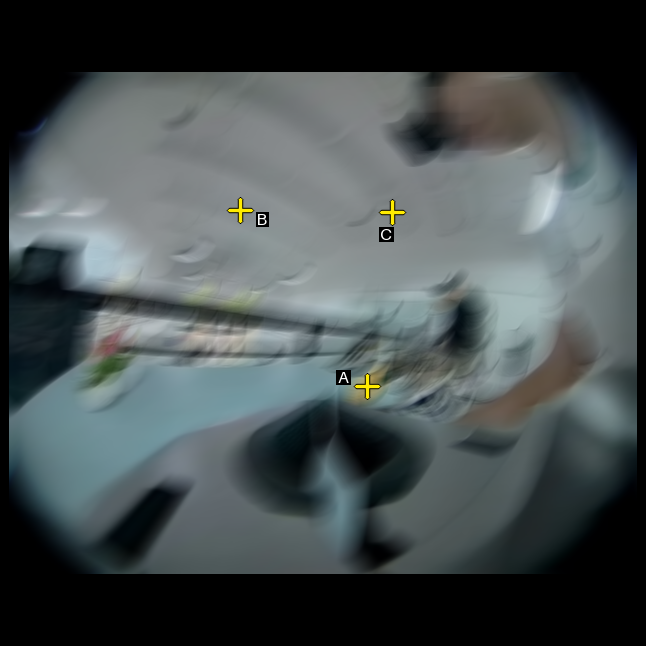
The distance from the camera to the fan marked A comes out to 0.9 ft.
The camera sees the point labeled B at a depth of 9.7 ft.
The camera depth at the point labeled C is 8.6 ft.
